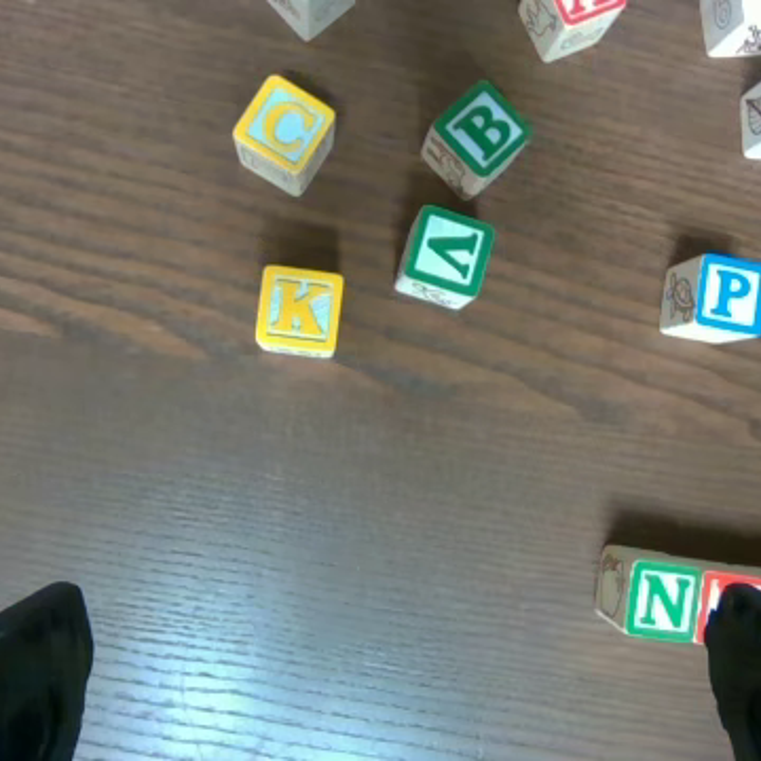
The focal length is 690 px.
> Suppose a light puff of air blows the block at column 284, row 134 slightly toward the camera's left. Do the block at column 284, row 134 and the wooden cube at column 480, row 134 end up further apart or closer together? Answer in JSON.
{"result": "further apart"}
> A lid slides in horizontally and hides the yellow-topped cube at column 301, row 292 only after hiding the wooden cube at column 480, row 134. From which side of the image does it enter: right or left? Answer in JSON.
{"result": "right"}
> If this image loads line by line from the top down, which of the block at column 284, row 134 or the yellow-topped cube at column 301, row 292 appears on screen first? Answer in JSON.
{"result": "the block"}
